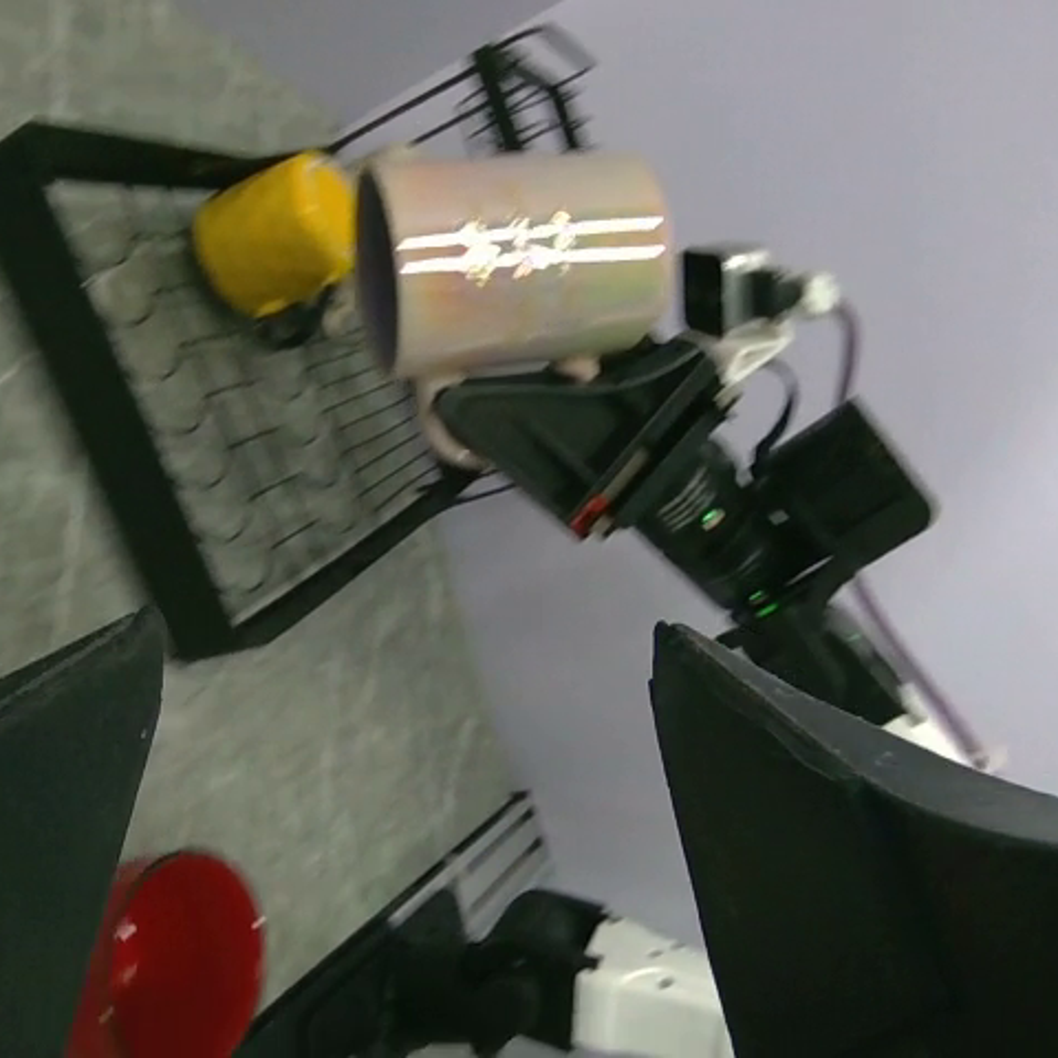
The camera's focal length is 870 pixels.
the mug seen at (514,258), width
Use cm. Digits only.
8.1
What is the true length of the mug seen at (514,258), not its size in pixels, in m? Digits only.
0.139
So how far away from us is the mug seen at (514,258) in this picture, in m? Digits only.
0.329
